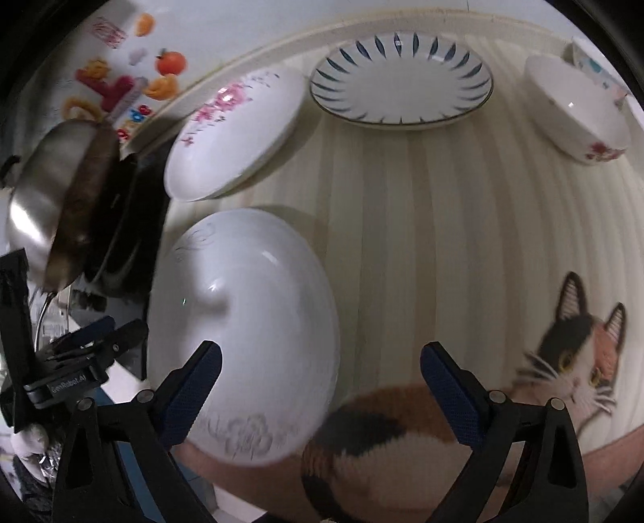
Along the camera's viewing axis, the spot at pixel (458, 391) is 7.2 cm out.
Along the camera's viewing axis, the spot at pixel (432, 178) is 16.1 cm out.
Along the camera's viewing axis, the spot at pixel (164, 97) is 30.9 cm out.
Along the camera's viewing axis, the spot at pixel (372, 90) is 19.8 cm out.
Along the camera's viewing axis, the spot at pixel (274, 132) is 23.4 cm out.
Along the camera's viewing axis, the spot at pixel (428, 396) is 13.5 cm out.
